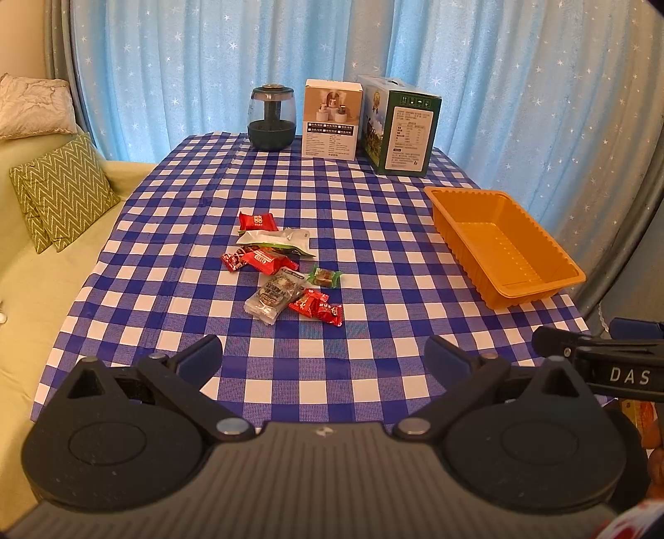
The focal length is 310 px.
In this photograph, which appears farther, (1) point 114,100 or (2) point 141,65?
(1) point 114,100

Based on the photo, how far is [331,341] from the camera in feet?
1.13

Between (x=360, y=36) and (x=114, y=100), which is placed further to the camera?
(x=114, y=100)

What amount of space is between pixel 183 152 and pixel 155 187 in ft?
0.65

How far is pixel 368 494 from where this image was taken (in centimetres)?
4.2

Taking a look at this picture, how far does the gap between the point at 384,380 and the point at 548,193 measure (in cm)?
106.0

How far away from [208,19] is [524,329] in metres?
1.20

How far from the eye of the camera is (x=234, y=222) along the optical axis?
50.0 centimetres

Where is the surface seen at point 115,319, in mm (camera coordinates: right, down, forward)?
(-267, 73, 329)

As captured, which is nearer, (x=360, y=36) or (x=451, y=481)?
(x=451, y=481)

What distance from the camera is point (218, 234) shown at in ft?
1.55

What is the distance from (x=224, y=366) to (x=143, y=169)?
3.581ft

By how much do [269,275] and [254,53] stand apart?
0.83 m

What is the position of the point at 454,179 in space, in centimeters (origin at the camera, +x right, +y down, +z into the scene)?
(32.7, -20.9, 71.0)

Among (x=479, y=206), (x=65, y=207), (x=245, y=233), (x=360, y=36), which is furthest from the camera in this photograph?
(x=65, y=207)

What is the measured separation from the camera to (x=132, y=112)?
1026mm

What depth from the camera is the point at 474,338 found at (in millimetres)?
357

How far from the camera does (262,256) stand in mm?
389

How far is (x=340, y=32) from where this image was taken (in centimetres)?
78.5

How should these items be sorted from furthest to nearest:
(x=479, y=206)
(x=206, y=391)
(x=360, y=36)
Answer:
(x=360, y=36) → (x=479, y=206) → (x=206, y=391)

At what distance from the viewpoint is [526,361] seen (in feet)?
1.07

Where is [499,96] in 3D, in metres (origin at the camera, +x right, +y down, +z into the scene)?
(0.553, -0.525, 0.761)

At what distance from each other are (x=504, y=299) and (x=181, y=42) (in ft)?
3.90
